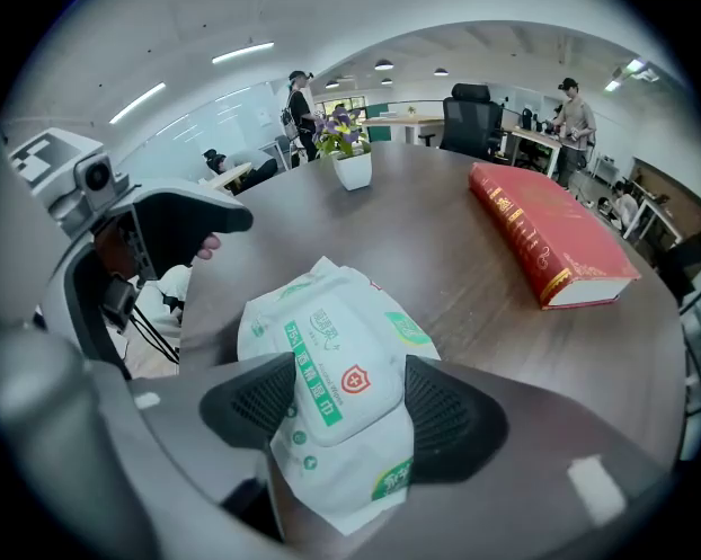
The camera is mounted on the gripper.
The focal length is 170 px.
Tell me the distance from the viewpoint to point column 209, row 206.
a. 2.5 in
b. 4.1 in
b.

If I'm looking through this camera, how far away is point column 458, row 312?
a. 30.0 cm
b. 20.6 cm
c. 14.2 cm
c.

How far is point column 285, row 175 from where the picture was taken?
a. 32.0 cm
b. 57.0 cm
b.

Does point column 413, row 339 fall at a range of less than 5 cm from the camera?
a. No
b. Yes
a.

